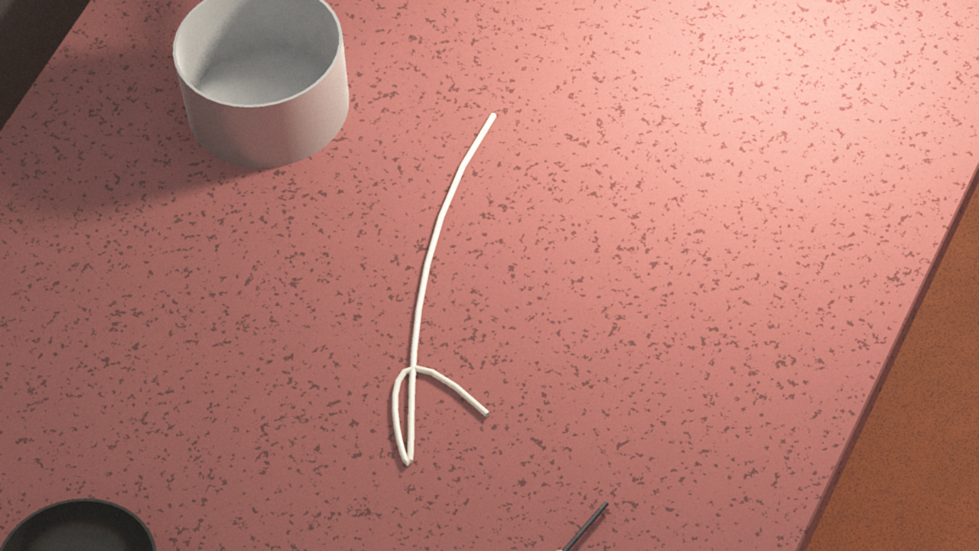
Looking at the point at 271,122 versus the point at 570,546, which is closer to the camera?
the point at 570,546

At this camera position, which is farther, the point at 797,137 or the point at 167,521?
the point at 797,137

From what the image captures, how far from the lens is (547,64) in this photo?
12.081ft

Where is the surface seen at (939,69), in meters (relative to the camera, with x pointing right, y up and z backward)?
(0.455, 0.208, -3.642)

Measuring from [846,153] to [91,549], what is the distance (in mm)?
851

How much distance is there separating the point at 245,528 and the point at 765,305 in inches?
21.53

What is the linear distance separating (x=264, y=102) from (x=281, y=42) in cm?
7.8

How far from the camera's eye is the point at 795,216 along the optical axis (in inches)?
139.10

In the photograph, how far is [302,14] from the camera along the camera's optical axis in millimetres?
3668

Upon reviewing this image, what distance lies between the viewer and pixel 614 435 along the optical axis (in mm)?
3381

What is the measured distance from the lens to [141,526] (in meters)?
3.292

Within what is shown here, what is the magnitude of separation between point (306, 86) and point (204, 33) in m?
0.117

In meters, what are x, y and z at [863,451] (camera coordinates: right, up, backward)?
(0.449, -0.212, -4.328)

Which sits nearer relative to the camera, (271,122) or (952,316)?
(271,122)

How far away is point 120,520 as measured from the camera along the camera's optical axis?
3.313m

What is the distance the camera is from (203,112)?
3584 millimetres

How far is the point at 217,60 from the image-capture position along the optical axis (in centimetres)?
370.3
